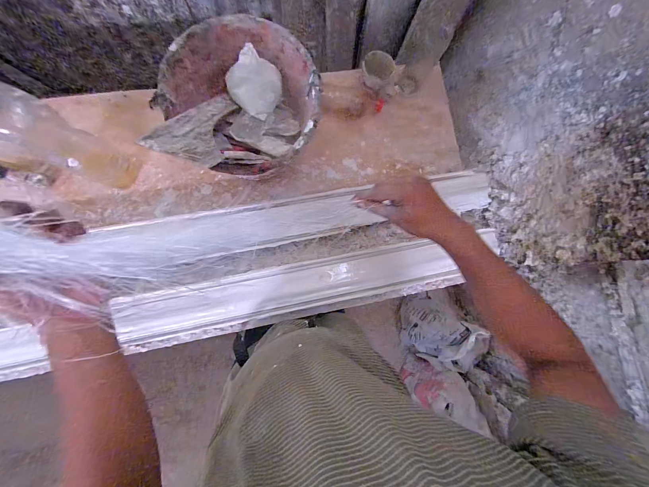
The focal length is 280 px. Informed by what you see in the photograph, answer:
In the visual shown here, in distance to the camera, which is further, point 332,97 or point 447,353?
point 447,353

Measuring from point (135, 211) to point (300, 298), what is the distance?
0.442 m

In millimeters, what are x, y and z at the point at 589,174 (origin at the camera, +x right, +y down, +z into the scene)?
(603, -158, 629)

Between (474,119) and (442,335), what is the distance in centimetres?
85.1

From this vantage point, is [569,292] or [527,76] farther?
[569,292]

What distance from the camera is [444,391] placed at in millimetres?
1046

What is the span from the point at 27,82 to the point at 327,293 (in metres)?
1.504

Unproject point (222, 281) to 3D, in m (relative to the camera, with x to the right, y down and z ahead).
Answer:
(-0.208, 0.077, 0.562)

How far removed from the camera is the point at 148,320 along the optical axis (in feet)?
1.589

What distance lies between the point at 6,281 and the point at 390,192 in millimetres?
438

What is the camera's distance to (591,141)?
613 mm

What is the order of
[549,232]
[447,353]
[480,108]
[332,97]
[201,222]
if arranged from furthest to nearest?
[447,353] > [480,108] > [549,232] > [332,97] > [201,222]

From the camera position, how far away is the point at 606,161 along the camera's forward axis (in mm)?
591

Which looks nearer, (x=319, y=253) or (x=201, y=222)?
(x=201, y=222)

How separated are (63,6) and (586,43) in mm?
1445

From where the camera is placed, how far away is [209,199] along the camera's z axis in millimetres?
672

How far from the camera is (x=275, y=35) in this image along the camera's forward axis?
517 mm

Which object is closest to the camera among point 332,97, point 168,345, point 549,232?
point 168,345

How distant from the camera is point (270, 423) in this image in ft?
0.962

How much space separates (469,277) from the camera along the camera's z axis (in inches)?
16.11

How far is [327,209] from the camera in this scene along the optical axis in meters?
0.635

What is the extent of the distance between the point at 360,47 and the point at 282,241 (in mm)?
676

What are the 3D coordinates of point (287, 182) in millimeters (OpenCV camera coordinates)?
(-92, -152, 683)
